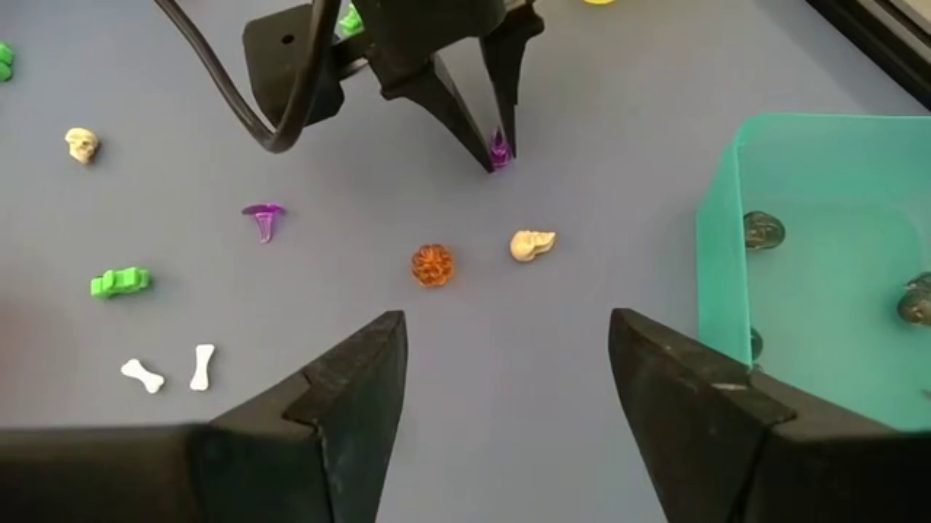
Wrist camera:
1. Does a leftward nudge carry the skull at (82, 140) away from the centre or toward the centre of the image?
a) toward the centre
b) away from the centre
b
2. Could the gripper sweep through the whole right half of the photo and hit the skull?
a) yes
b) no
b
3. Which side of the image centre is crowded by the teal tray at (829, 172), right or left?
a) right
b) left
a
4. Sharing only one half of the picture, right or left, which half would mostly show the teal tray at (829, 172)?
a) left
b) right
b
